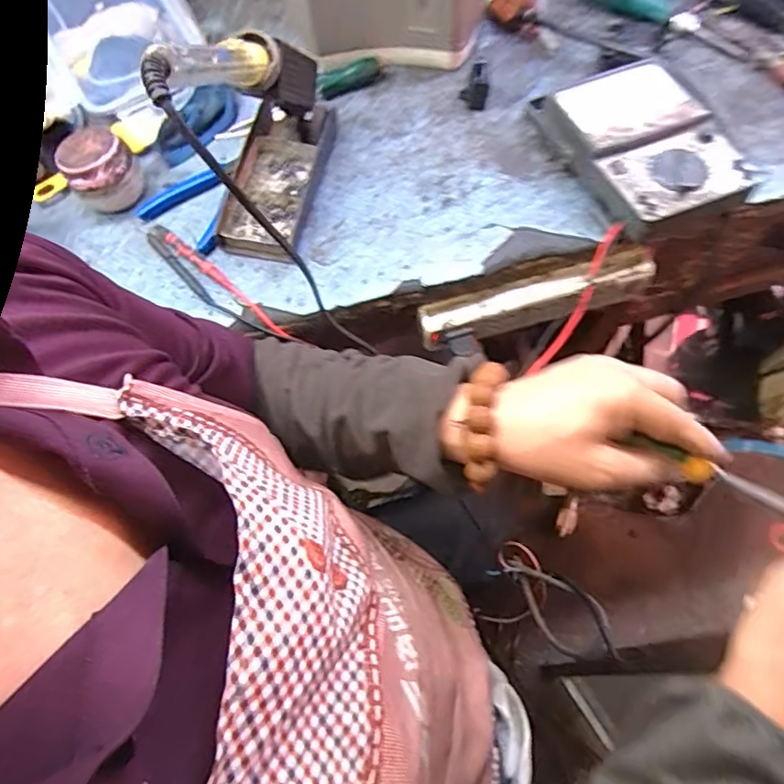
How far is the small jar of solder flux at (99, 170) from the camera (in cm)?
51.3
